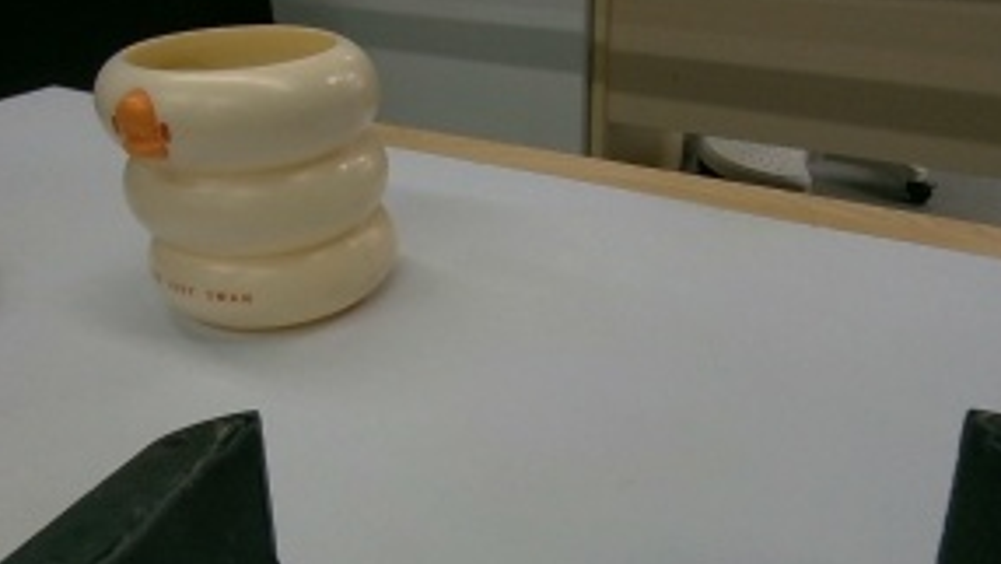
Quick check: width of the cup?
9.6 centimeters

